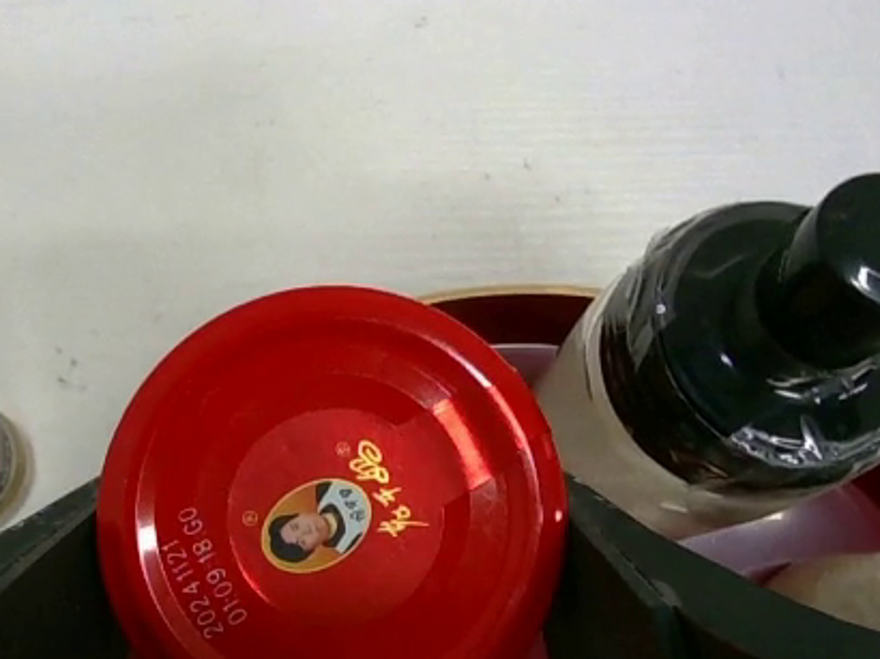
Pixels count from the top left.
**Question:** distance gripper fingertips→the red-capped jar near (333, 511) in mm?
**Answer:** 33

